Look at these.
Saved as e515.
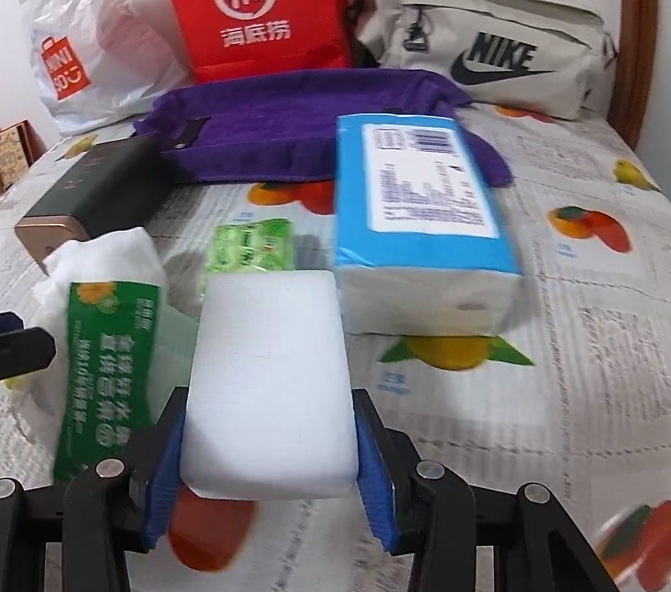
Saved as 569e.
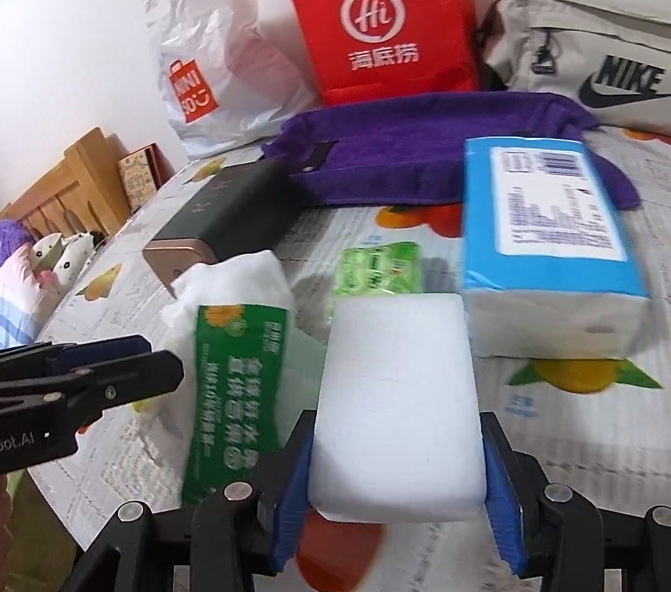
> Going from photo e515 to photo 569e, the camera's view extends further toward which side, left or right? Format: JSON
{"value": "left"}
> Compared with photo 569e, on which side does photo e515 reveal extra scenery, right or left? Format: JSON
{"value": "right"}
